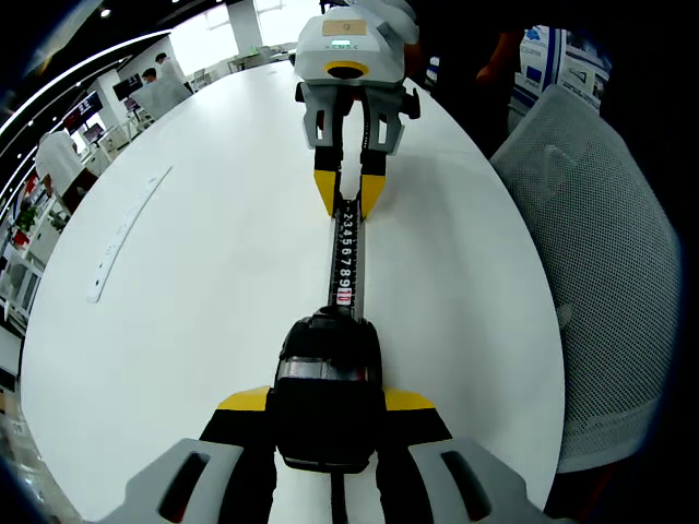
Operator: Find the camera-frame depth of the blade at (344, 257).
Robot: 198 mm
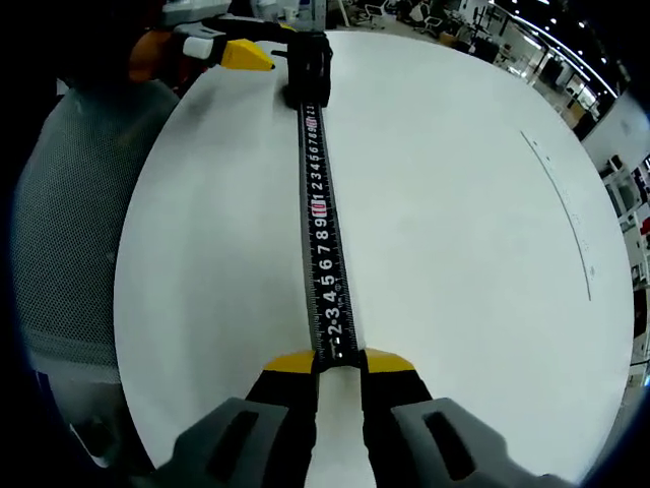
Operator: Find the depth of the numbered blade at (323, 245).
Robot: 131 mm
